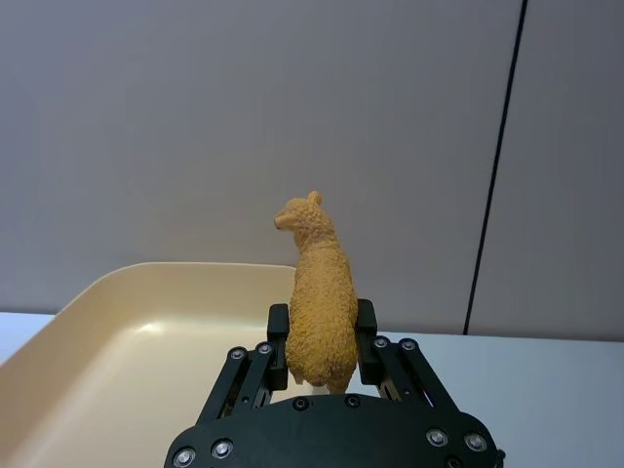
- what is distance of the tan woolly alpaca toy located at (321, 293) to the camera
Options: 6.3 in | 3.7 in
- 6.3 in
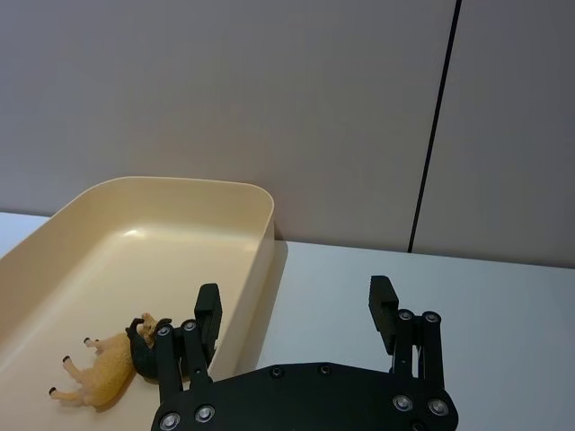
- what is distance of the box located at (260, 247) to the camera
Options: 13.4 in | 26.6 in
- 13.4 in
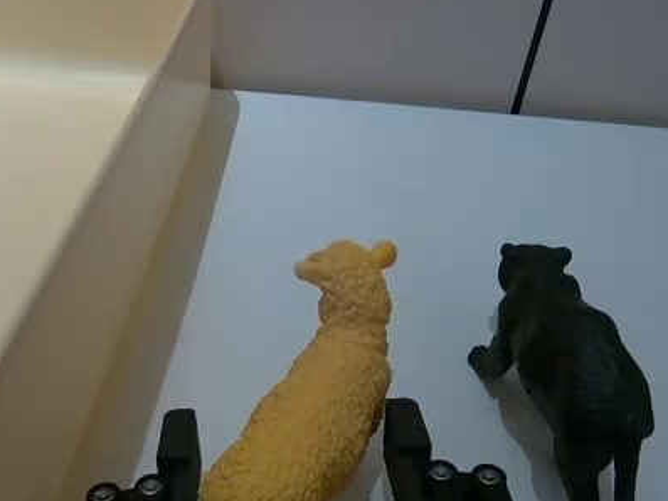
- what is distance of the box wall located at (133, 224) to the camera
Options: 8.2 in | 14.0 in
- 8.2 in
